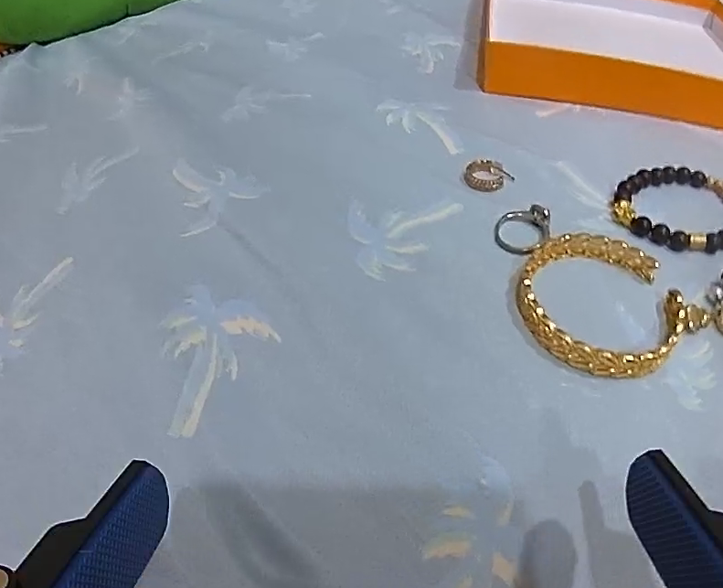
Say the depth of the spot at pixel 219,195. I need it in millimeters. 231 millimeters
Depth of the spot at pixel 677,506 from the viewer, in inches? 3.3 inches
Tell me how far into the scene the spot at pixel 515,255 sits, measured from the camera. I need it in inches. 7.8 inches
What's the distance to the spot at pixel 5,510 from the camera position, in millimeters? 133 millimeters
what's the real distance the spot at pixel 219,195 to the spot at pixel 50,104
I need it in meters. 0.190 meters
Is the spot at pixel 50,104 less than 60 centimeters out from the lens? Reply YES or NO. YES
